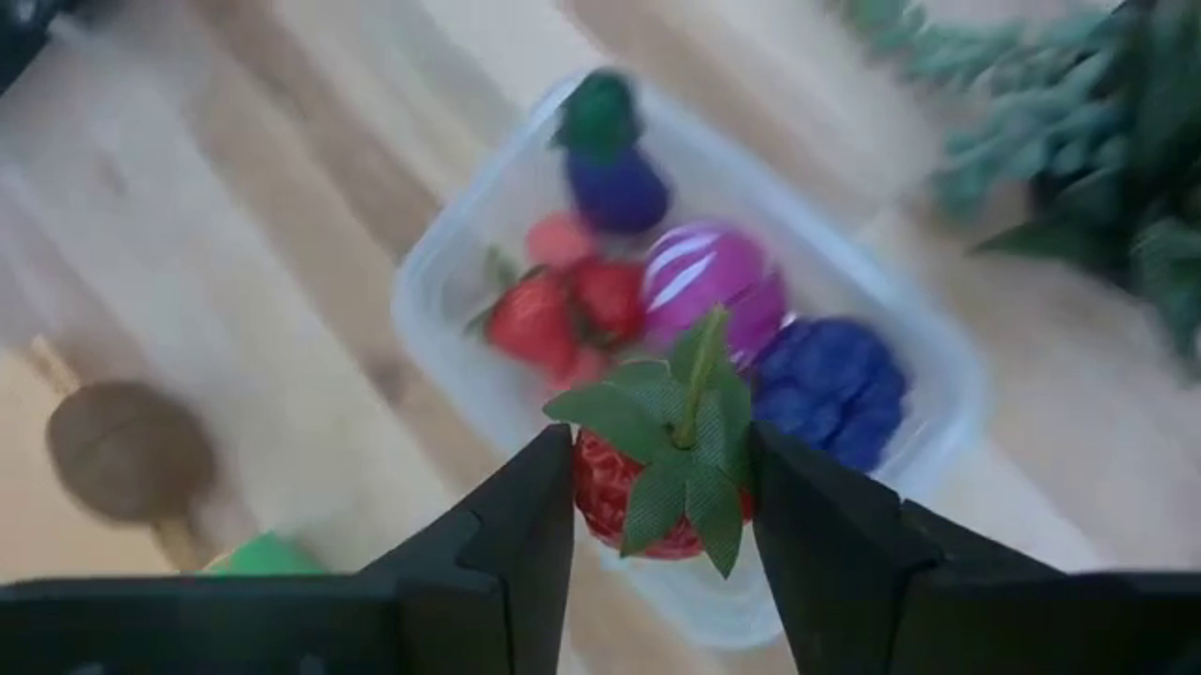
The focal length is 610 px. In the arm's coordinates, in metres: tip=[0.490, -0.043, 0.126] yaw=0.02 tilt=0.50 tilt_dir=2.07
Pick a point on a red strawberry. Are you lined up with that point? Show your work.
Red strawberry: pixel (646, 492)
Spot straight below the gripper: (662, 445)
Gap right in the picture: about 0.000 m
Gap up in the picture: about -0.006 m
Picture right, in the arm's axes = (cos(yaw), sin(yaw)) = (cos(0.02), sin(0.02)) = (1.000, 0.020)
Picture up, in the arm's axes = (-sin(yaw), cos(yaw)) = (-0.020, 1.000)
Move = gap right * picture right + gap up * picture up = 0.000 * (1.000, 0.020) + (-0.006) * (-0.020, 1.000) = (0.000, -0.006) m
Goal = tip + move = (0.490, -0.043) + (0.000, -0.006) = (0.490, -0.049) m
Distance to move = sqrt(0.000^2 + (-0.006)^2) = 0.006 m
Lined up (within 0.02 m)? 0.006 < 0.02, so yes
